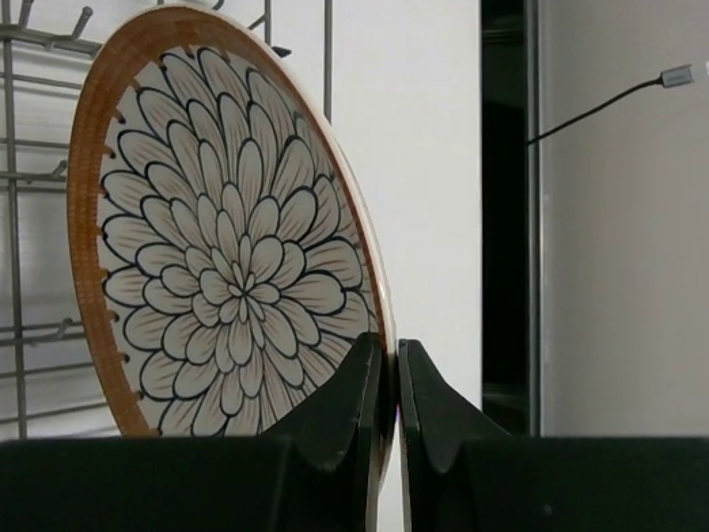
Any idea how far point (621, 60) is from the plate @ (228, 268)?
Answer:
about 68.0 cm
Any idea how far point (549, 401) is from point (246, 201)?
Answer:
about 72.5 cm
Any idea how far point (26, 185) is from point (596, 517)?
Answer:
about 41.4 cm
